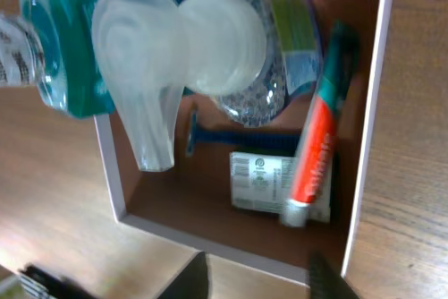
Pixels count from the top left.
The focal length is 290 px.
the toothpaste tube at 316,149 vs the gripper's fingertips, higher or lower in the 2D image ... higher
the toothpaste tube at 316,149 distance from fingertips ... 12.4 cm
